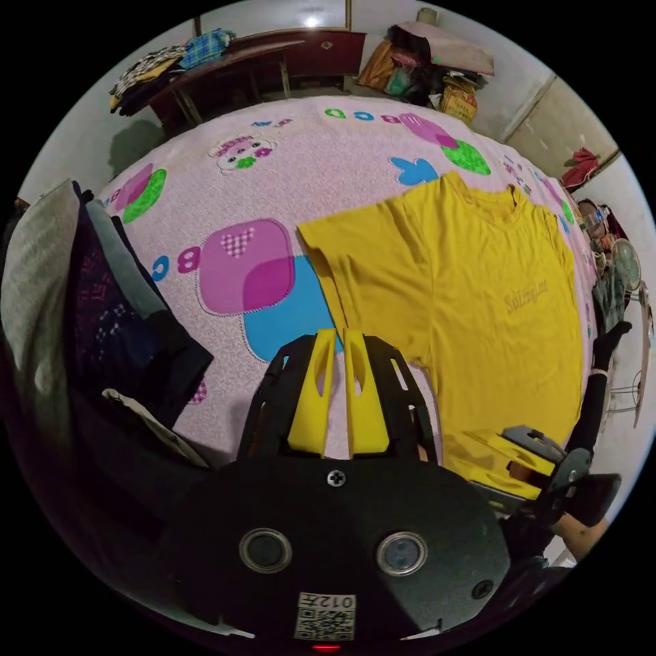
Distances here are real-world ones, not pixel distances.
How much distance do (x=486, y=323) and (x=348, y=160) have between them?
0.987 feet

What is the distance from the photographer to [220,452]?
0.194 meters

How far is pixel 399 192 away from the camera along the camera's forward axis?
0.213 metres

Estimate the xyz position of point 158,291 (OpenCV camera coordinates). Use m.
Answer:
(-0.231, -0.056, 0.196)

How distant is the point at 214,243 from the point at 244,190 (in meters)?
0.086

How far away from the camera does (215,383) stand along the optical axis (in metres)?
0.198

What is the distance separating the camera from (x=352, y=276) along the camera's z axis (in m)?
0.203

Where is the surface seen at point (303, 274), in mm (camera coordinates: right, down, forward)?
(-29, -65, 205)

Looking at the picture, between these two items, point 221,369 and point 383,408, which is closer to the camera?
point 383,408

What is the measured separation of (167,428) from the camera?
0.614ft

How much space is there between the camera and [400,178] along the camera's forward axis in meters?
0.214

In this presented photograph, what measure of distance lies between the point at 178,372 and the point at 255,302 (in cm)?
11.5

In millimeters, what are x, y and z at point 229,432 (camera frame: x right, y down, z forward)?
(-121, 120, 195)

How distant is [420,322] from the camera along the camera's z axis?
0.203 m

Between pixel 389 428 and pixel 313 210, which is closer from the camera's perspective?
pixel 389 428

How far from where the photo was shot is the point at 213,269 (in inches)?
7.95

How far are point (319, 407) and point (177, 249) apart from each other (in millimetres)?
281

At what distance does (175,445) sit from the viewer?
7.21 inches

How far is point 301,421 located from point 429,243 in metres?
0.242

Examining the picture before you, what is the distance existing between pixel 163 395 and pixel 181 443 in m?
0.081

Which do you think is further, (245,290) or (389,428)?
(245,290)
